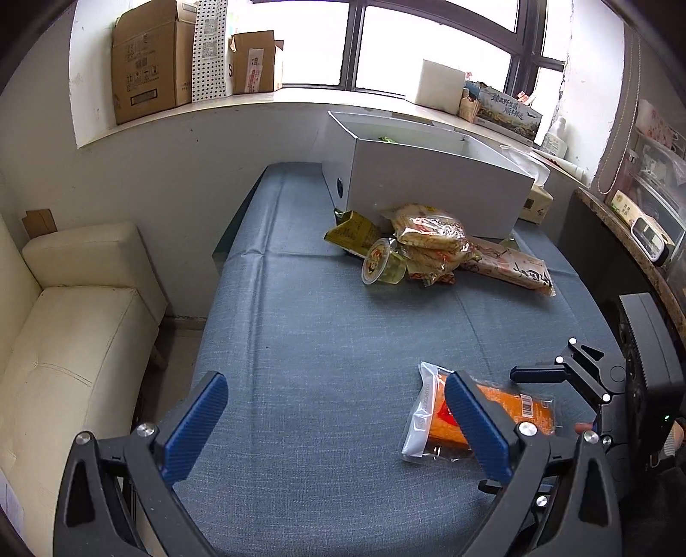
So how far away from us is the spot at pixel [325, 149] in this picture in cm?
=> About 40.1 centimeters.
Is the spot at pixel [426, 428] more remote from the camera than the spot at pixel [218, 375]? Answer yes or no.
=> Yes.
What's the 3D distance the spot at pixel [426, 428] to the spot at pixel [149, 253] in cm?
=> About 78.2 centimeters.
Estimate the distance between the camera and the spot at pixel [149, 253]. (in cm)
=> About 60.9 centimeters.
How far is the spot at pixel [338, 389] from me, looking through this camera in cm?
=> About 18.7 centimeters.
